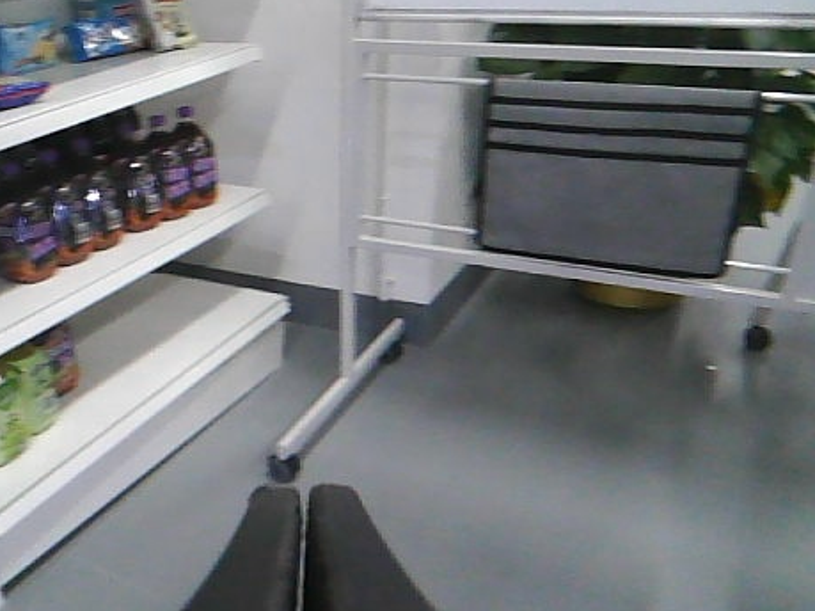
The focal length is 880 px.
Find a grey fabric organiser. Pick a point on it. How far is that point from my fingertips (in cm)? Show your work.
Where the fingertips would meet: at (301, 548), depth ≈ 12.0 cm
Grey fabric organiser: at (602, 173), depth ≈ 139.3 cm
Ahead = object depth - fingertip depth = 139.3 - 12.0 = 127.3 cm
Right of the fingertips ≈ 47.8 cm
Down from the fingertips ≈ -27.7 cm
Straight-line distance = sqrt(ahead^2 + right^2 + down^2) = sqrt(127.3^2 + 47.8^2 + (-27.7)^2) = 138.8 cm
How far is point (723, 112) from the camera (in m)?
1.276
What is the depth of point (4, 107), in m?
1.311
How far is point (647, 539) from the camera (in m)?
1.493
